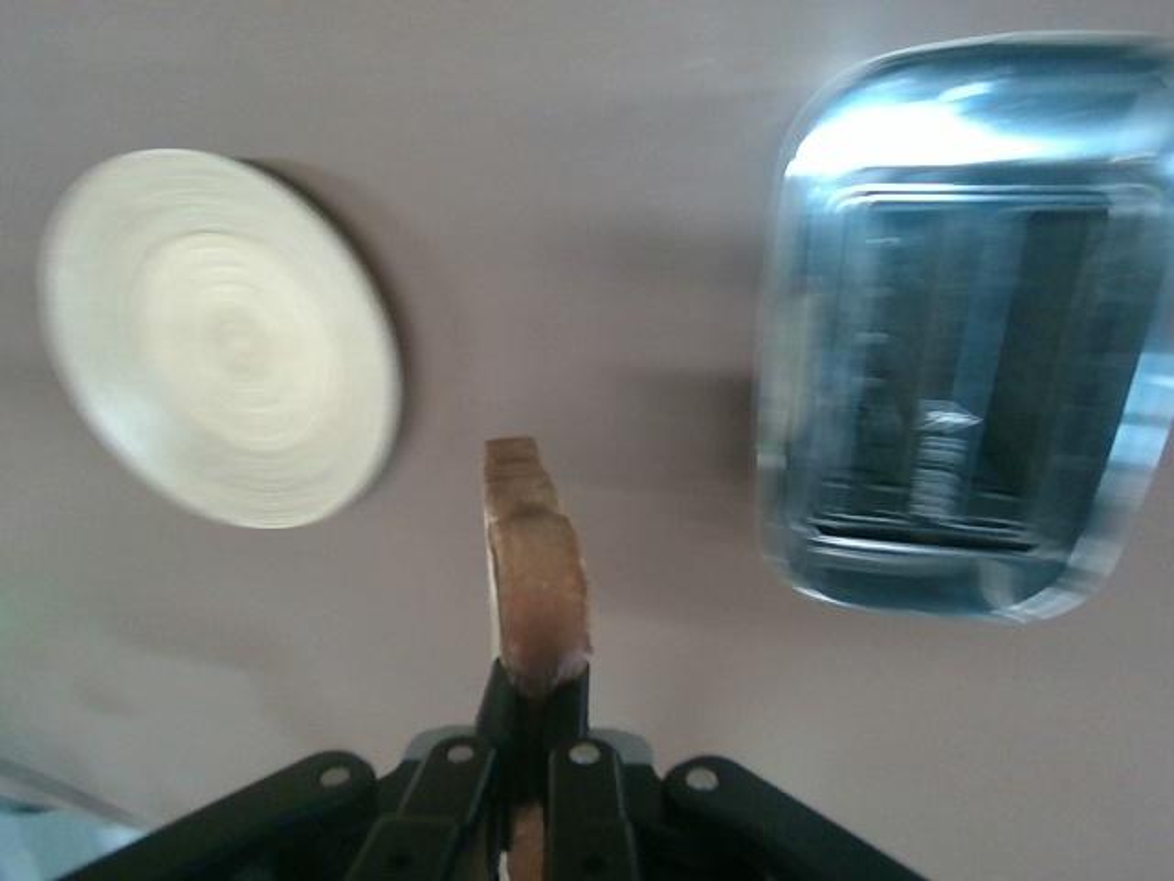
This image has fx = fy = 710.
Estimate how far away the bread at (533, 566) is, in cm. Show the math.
True size ≈ 2.0 cm
Edges: (489, 570), (584, 563)
Size in pixels = √((584 - 489)² + (570 - 563)²) = 95 px
Distance = focal length × true size / size in pixels = 710 × 2.0 / 95 = 14.9 cm
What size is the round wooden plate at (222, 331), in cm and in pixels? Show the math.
True size ≈ 30.6 cm
Edges: (103, 162), (336, 511)
Size in pixels = √((336 - 103)² + (511 - 162)²) = 420 px
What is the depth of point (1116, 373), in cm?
28.9
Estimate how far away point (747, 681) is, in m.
0.603
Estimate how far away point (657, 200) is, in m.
0.472
